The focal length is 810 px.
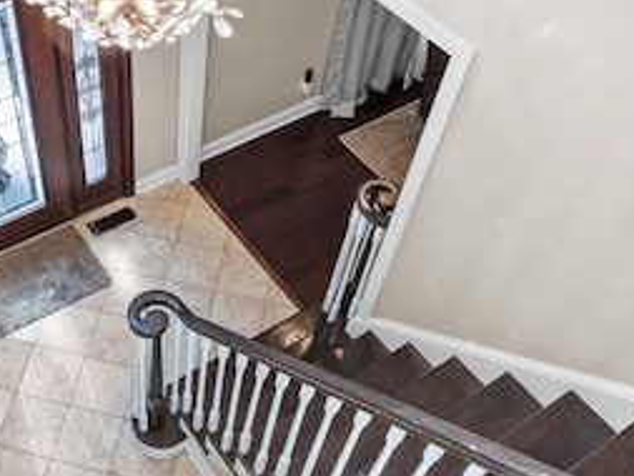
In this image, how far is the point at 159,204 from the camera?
529 cm

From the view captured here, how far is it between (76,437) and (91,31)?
2430 mm

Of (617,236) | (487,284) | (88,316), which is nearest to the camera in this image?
(617,236)

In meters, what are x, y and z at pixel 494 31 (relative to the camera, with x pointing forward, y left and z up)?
(3.15, -0.62, 0.76)

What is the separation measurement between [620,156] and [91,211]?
327cm

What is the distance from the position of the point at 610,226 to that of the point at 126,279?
9.07ft

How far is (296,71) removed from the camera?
18.7ft

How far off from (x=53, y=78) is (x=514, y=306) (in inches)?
103

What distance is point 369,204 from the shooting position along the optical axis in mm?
3873

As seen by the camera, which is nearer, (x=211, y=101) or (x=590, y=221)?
(x=590, y=221)

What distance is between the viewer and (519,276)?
3651mm

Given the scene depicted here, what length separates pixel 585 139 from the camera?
121 inches

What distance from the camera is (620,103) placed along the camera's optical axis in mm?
2900

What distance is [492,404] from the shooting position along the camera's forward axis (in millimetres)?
3786

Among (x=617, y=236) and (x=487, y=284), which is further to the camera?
(x=487, y=284)

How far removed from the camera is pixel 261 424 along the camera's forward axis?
3.91 metres

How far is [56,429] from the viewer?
13.6 ft

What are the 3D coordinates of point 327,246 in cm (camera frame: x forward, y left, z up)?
(531, -4, -5)

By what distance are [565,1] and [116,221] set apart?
313 centimetres

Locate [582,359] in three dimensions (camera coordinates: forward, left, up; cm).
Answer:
(355, -101, -48)

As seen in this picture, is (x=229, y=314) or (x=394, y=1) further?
(x=229, y=314)

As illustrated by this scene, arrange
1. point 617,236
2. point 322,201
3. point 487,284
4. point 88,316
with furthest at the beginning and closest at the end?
point 322,201
point 88,316
point 487,284
point 617,236

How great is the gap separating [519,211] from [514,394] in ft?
2.80
